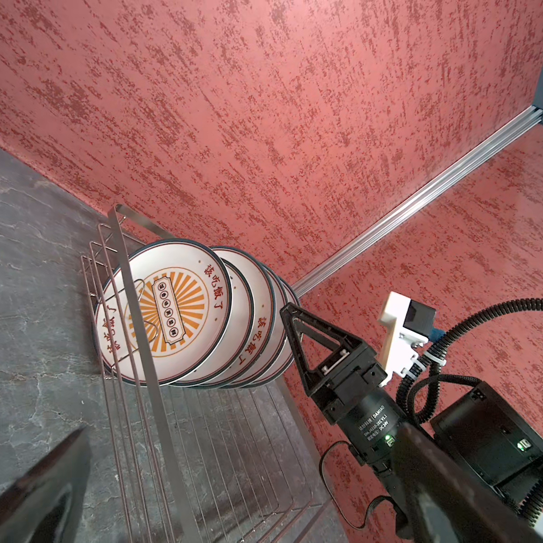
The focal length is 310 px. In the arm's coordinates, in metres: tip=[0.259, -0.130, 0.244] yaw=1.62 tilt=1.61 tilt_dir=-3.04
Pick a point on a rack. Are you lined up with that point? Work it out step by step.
Rack: at (140, 423)
Spot straight below the gripper: below the picture
Error right in the picture: about 0.095 m
Error up in the picture: about 0.210 m
Picture right, in the arm's axes = (cos(yaw), sin(yaw)) = (cos(1.62), sin(1.62)) = (-0.049, 0.999)
Picture up, in the arm's axes = (-sin(yaw), cos(yaw)) = (-0.999, -0.049)
Move = error right * picture right + error up * picture up = 0.095 * (-0.049, 0.999) + 0.210 * (-0.999, -0.049) = (-0.214, 0.085) m
Goal = tip + move = (0.259, -0.130) + (-0.214, 0.085) = (0.045, -0.045) m
Distance to move = sqrt((-0.214)^2 + 0.085^2) = 0.230 m
Lined up (within 0.02 m)? 0.230 >= 0.02, so no
